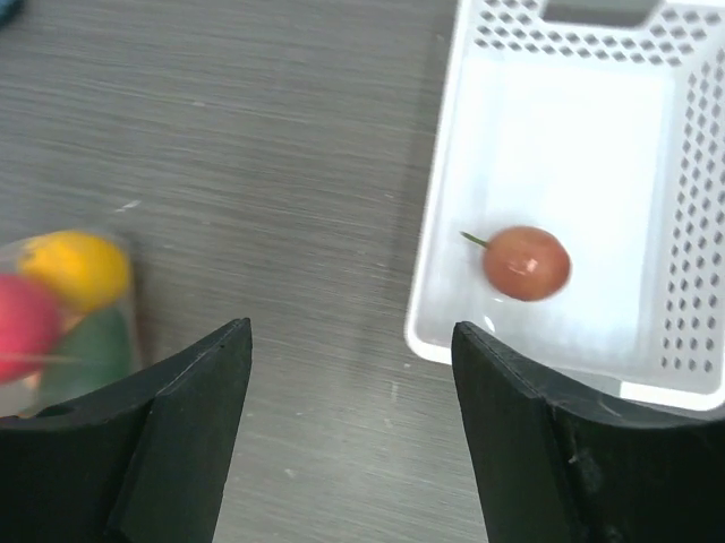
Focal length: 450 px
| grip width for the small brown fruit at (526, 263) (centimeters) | 6 |
